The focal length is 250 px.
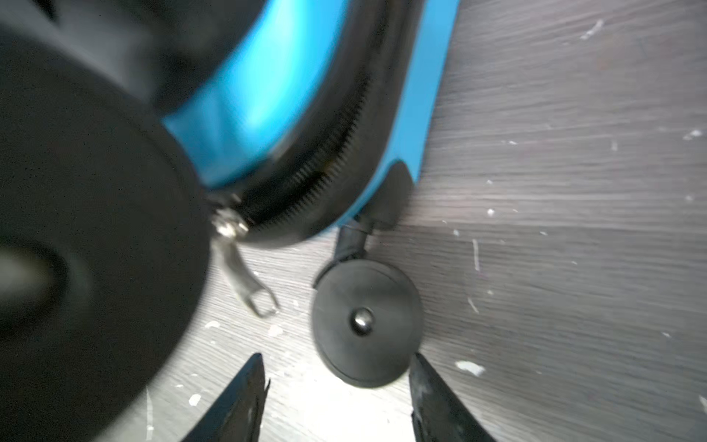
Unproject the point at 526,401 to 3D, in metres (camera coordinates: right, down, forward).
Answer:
(0.090, 0.081, 0.119)

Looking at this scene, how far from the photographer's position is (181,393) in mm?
229

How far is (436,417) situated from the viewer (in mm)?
69

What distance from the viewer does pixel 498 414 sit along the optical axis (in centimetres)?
12.3

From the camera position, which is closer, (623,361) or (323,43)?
(323,43)

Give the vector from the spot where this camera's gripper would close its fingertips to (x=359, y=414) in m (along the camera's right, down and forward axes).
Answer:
(0.014, 0.061, 0.059)

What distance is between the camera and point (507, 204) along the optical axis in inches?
5.53

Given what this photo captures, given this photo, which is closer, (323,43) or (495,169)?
(323,43)

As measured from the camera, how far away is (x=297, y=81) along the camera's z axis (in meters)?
0.062

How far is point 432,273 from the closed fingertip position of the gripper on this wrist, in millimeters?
84

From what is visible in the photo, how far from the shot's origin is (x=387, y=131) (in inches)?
3.19

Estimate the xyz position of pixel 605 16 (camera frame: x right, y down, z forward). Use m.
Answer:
(0.149, -0.108, 0.139)

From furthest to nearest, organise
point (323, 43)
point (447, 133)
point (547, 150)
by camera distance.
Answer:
point (447, 133) → point (547, 150) → point (323, 43)

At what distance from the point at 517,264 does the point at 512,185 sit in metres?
0.042

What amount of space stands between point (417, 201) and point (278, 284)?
0.406ft

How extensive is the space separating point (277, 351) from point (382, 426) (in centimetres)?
8.8

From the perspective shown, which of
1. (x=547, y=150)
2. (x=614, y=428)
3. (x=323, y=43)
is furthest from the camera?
(x=547, y=150)

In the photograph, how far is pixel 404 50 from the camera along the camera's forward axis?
0.079m

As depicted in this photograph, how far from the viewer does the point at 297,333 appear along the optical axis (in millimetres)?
185

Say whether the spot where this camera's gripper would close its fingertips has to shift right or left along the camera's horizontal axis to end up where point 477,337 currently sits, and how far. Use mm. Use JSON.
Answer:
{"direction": "right", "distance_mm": 76}

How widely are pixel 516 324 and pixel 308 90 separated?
14.3 centimetres

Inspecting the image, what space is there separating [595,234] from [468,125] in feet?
0.281

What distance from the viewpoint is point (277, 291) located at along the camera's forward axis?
7.96 inches

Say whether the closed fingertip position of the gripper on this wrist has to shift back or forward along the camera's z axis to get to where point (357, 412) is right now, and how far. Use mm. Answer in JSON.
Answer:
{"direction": "forward", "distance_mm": 59}

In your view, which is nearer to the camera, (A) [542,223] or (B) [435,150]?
(A) [542,223]

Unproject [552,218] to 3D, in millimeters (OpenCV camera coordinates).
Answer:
(112, -2, 130)

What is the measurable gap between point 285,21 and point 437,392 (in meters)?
0.100
